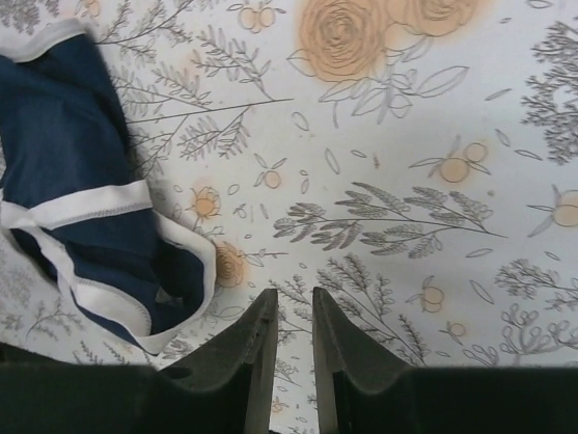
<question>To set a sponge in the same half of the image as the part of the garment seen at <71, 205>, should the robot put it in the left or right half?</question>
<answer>Left</answer>
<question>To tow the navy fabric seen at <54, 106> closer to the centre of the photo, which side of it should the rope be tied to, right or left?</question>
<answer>Right</answer>
